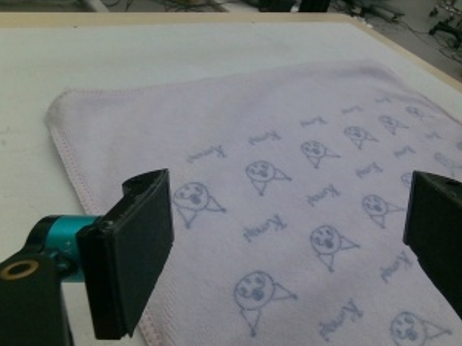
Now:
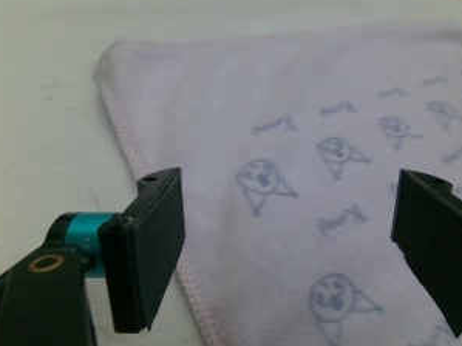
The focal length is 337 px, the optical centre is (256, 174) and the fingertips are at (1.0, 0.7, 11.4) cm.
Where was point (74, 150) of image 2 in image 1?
[26, 185]
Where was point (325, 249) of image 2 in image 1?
[249, 252]
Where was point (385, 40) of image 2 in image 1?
[309, 78]
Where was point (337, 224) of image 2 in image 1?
[260, 232]
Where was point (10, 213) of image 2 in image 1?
out of view
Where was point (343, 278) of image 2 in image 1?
[264, 275]
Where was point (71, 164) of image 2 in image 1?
[23, 197]
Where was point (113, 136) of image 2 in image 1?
[62, 171]
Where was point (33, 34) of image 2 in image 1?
out of view
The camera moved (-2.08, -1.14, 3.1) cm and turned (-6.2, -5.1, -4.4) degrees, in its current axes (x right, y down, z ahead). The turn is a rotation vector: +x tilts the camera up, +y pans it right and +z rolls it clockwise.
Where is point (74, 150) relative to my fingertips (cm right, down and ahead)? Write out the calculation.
Same point in image 1: (26, 185)
Lens distortion: small
Corrected for the turn = (26, 185) rotated by (6.2, 5.1, 4.4) degrees = (68, 133)
Shift in y = 133 - 150 = -17 px
Pixels from centre = 133 - 174 = -41 px
Depth = (focal length · move down - pixels from centre · move ahead) / shift = (337 · (-1.14) - (-41) · 3.1) / (-17) = (-384.18 - (-127.1)) / (-17) = -257.08 / (-17) = 15.1 cm
Right of the camera = (x - centre x) · depth / focal length = (74 - 256) · 15.1 / 337 = -8.2 cm
Down from the camera = (y - centre y) · depth / focal length = (150 - 174) · 15.1 / 337 = -1.1 cm
Offset = (right, down, depth) - fingertips = (-8.2, -1.1, 15.1) - (1.0, 0.7, 11.4) = (-9.2, -1.8, 3.7) cm
Would closing now pinch that exact spot? no
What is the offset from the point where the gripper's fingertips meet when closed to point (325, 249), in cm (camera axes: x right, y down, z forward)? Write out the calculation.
Same point in image 1: (249, 252)
Lens distortion: small
Corrected for the turn = (249, 252) rotated by (6.2, 5.1, 4.4) degrees = (274, 215)
Shift in x = 274 - 325 = -51 px
Pixels from centre = 274 - 256 = 18 px
Depth = (focal length · move right - pixels from centre · move ahead) / shift = (337 · (-2.08) - 18 · 3.1) / (-51) = (-700.96 - 55.8) / (-51) = -756.76 / (-51) = 14.8 cm
Right of the camera = (x - centre x) · depth / focal length = (325 - 256) · 14.8 / 337 = 3.0 cm
Down from the camera = (y - centre y) · depth / focal length = (249 - 174) · 14.8 / 337 = 3.3 cm
Offset = (right, down, depth) - fingertips = (3.0, 3.3, 14.8) - (1.0, 0.7, 11.4) = (2.0, 2.6, 3.4) cm
Would closing now pinch that exact spot? no
